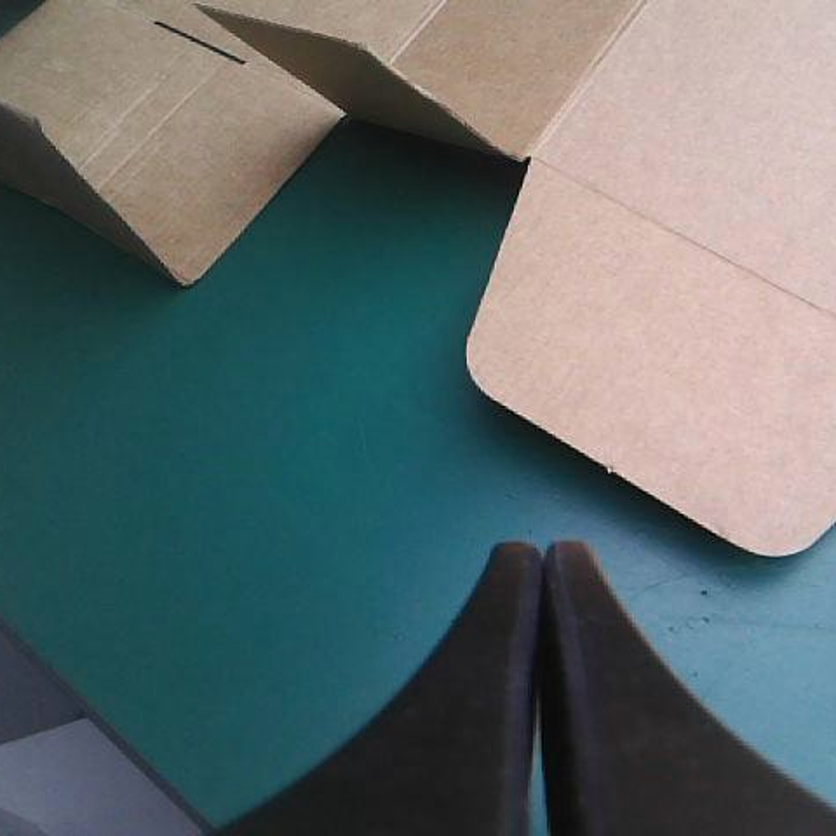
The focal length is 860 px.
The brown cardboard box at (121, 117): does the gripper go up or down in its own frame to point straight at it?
up
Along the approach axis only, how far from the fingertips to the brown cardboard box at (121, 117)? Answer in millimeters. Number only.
291
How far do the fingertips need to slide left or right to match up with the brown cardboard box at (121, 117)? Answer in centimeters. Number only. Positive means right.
-18.1
